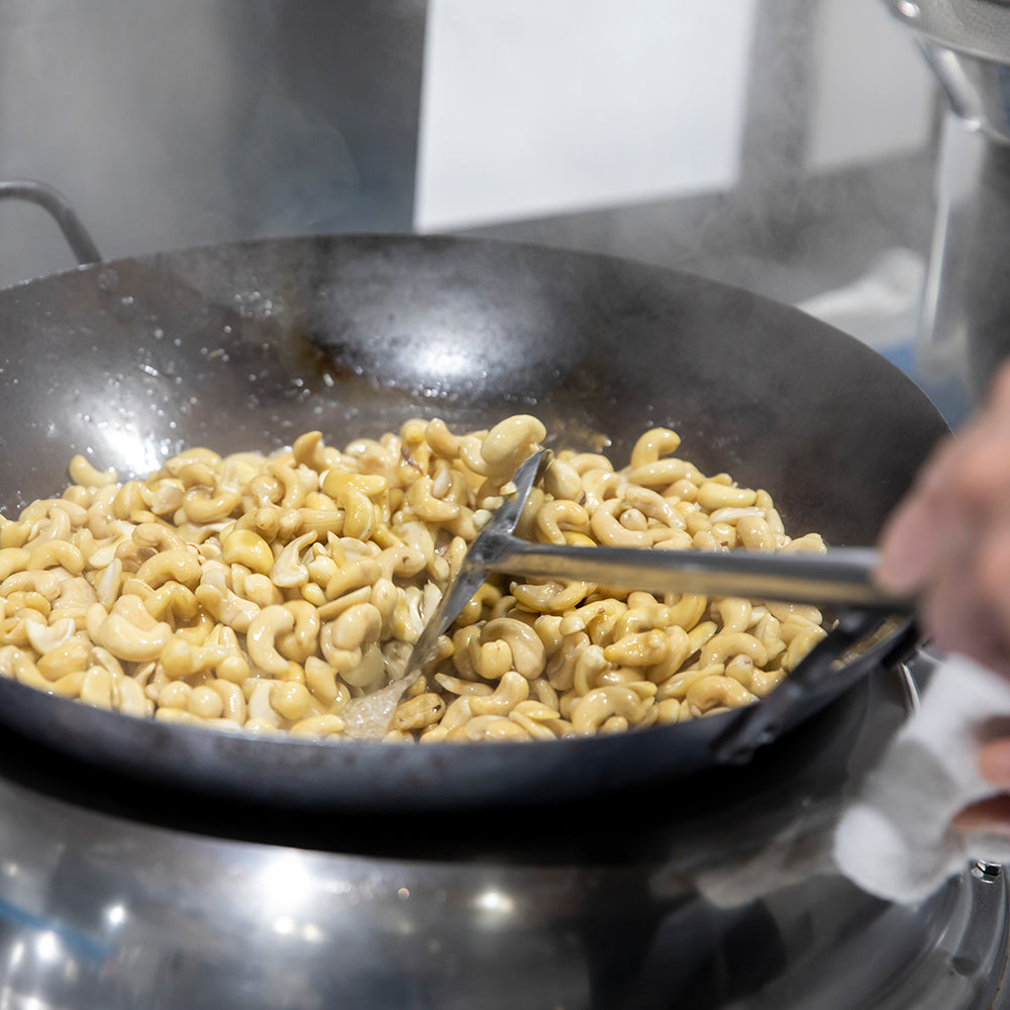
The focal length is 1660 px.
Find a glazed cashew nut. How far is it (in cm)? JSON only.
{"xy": [125, 635], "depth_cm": 65.7}
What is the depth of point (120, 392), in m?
0.824
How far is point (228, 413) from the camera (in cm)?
85.6
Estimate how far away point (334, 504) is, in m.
0.764
